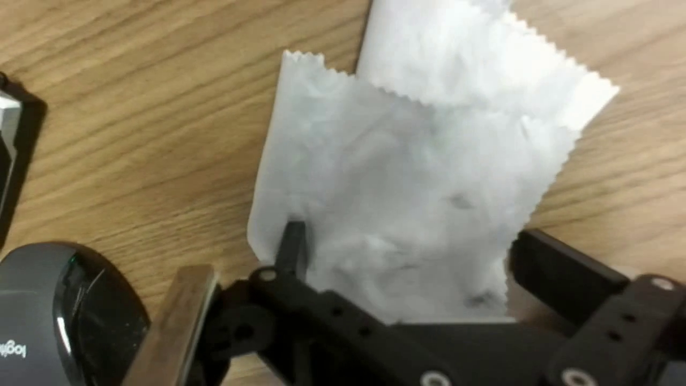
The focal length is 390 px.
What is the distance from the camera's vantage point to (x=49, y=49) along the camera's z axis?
15.7 centimetres

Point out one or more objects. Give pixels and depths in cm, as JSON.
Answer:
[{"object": "mouse", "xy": [64, 316], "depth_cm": 16.2}]

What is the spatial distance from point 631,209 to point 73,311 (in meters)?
0.23

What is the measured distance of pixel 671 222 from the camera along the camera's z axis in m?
0.15

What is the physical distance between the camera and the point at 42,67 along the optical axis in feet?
0.52

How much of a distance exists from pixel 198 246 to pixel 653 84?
18.4 centimetres

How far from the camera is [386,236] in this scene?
153 mm

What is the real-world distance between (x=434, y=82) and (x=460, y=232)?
0.06 meters

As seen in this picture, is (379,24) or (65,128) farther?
(65,128)

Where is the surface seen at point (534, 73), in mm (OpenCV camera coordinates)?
(65, -42, 136)

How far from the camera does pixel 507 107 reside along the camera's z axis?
0.14 meters

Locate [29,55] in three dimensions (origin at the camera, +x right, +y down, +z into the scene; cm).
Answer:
(-12.8, -5.6, 15.9)

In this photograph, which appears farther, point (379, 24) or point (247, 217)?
point (247, 217)

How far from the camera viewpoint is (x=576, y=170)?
14.6 centimetres

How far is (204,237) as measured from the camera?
0.560ft

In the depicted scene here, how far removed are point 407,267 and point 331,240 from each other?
0.03 meters

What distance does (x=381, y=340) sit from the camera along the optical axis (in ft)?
0.27
